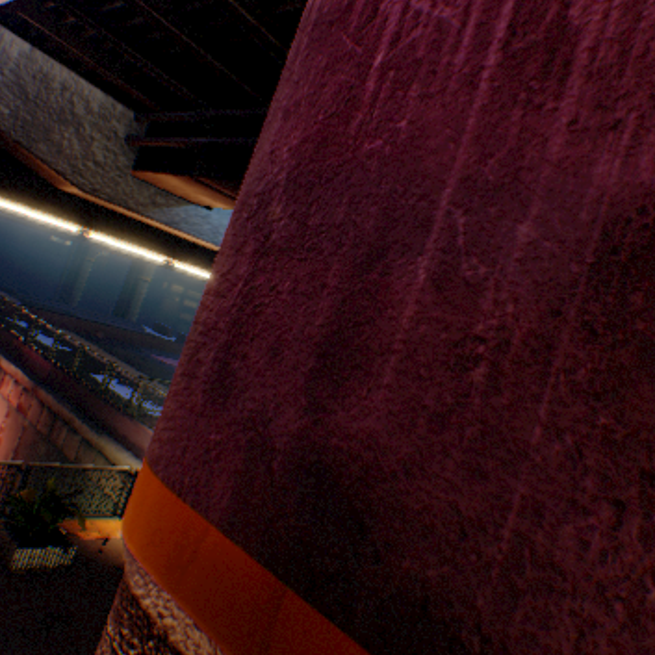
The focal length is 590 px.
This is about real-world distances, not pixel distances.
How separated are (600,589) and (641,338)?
1.90 feet

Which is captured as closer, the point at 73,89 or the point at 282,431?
the point at 282,431

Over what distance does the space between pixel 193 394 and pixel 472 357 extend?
4.32 ft

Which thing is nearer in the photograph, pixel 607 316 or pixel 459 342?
pixel 607 316

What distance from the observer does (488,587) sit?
5.02 ft

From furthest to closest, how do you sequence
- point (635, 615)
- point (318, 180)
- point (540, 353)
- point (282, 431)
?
point (318, 180), point (282, 431), point (540, 353), point (635, 615)

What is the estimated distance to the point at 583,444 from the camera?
4.73 ft

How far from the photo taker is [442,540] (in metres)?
1.64

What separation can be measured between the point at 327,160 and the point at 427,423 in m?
1.14

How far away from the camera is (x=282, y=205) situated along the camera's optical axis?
8.00ft

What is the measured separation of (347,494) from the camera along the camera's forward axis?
189 centimetres

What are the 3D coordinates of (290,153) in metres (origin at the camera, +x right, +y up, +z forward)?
(-0.15, 0.75, 2.49)

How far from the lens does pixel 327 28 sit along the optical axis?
252cm

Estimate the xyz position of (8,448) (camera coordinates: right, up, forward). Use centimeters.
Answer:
(-1291, -476, 2549)

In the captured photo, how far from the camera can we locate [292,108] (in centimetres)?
257

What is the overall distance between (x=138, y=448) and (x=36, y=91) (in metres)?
11.6

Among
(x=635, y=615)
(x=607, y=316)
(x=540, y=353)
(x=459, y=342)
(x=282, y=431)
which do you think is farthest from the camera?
(x=282, y=431)

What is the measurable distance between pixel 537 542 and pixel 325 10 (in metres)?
2.31

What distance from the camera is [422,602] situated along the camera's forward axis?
165cm

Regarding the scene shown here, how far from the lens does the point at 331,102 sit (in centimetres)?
238

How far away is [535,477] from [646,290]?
0.54 metres

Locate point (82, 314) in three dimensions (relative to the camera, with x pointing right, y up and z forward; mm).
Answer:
(-22137, 1477, 55587)

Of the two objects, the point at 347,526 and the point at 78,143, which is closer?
the point at 347,526
